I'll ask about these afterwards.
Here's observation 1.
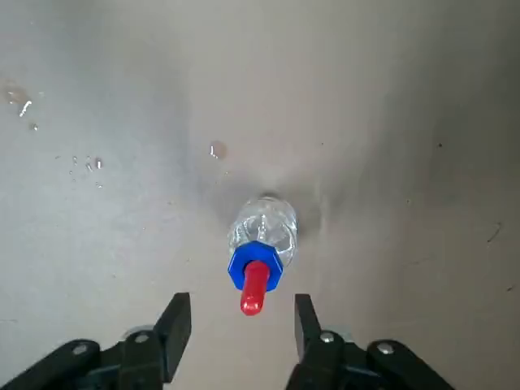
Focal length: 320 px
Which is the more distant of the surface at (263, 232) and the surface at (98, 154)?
surface at (98, 154)
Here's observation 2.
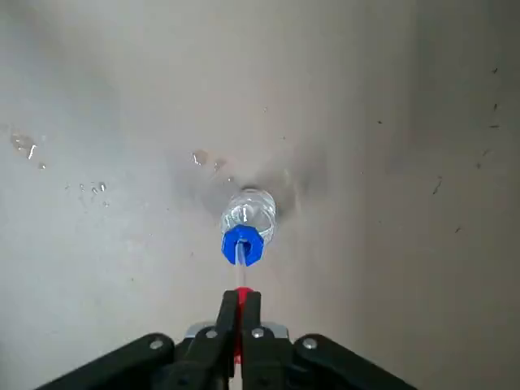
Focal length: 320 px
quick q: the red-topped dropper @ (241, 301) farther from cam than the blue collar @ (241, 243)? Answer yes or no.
No
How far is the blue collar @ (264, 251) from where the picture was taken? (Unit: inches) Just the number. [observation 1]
8.0
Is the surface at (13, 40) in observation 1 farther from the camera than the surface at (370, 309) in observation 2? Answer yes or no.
No
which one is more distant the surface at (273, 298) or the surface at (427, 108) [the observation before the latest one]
surface at (273, 298)
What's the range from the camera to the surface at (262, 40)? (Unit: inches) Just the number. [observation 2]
12.7
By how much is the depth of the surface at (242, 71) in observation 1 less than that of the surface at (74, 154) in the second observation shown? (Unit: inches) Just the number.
3.5
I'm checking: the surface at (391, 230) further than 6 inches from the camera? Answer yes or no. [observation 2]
Yes
